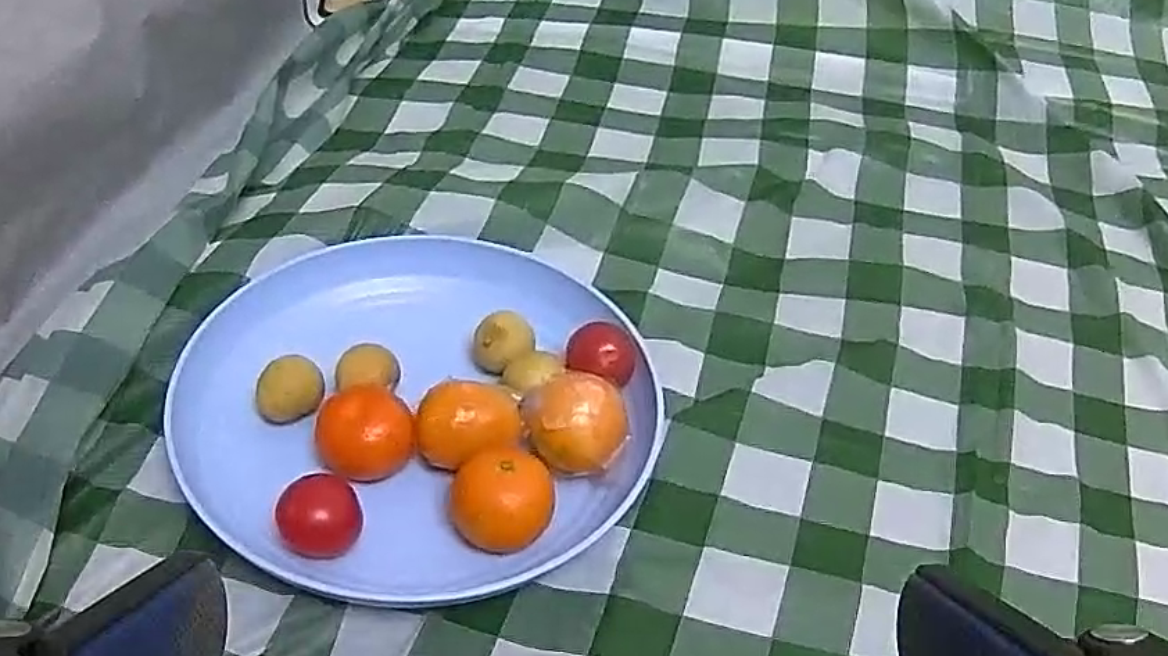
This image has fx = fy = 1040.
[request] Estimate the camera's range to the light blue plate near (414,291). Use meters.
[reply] approximately 0.470 meters
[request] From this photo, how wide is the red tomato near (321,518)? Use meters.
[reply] approximately 0.032 meters
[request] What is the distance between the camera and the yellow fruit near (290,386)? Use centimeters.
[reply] approximately 41.0 centimeters
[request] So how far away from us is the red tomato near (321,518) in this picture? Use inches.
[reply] approximately 14.2 inches
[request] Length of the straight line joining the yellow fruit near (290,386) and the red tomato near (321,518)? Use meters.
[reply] approximately 0.070 meters
